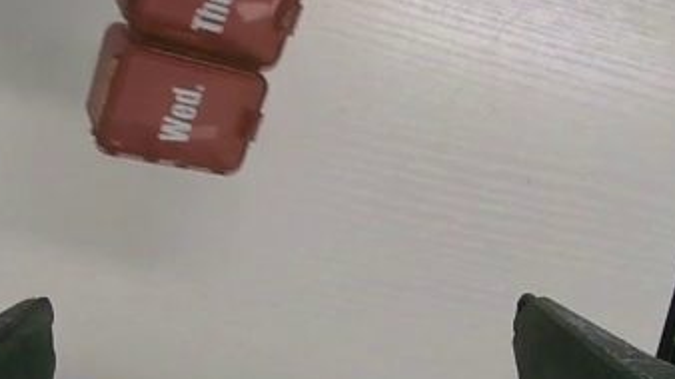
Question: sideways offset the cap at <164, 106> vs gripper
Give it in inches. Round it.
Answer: 1 in left

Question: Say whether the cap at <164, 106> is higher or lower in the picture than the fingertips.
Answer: higher

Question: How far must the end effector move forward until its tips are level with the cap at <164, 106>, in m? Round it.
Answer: 0.06 m

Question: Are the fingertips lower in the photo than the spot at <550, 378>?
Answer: no

